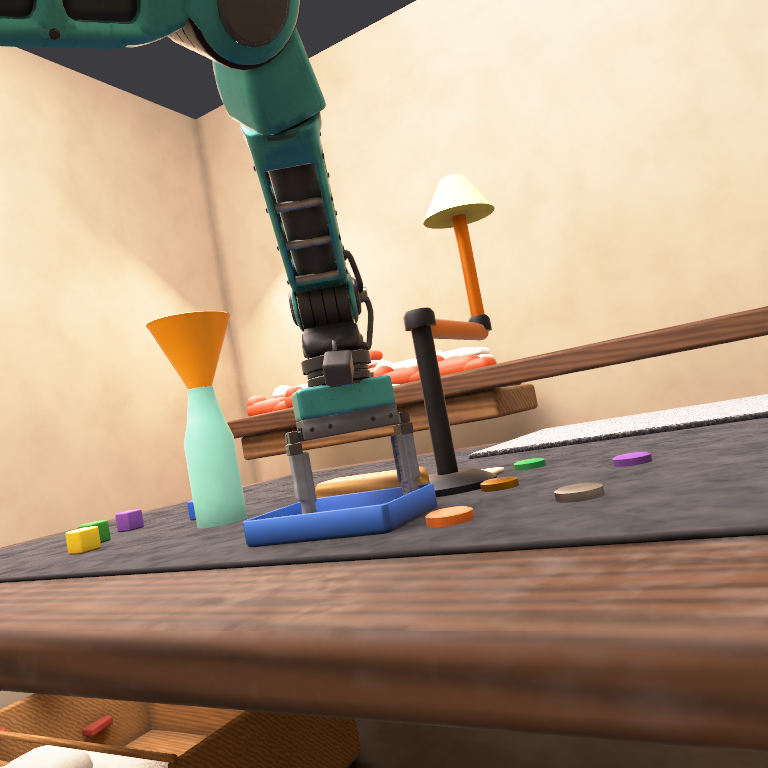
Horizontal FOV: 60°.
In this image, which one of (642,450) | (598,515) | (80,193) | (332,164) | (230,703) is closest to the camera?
(230,703)

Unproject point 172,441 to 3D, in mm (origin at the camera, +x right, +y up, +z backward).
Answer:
(-774, -211, -2446)

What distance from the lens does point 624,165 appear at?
2.01 m

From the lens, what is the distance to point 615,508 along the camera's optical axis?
0.51m

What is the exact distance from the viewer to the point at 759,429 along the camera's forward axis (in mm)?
862

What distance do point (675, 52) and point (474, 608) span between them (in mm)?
2075

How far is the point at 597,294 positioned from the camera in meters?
2.07

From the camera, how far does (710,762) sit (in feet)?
4.59

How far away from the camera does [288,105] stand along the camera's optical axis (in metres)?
0.50

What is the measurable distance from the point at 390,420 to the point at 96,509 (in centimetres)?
178.0

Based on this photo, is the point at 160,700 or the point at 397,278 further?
the point at 397,278

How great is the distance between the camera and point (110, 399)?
225.3cm

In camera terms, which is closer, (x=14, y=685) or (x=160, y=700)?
(x=160, y=700)

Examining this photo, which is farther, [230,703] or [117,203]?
[117,203]

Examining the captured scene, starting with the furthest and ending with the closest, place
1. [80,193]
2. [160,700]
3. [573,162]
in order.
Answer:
[80,193]
[573,162]
[160,700]

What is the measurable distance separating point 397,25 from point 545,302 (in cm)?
113.9

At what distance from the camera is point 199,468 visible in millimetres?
896

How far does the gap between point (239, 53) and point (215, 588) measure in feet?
1.26

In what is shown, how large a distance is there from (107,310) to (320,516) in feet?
6.43

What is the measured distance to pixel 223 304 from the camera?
281.4cm

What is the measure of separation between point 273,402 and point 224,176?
3.644ft

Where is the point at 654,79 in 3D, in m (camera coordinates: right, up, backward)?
(0.794, 0.894, -1.960)

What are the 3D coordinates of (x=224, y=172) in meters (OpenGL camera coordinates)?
(-0.671, 0.889, -2.809)
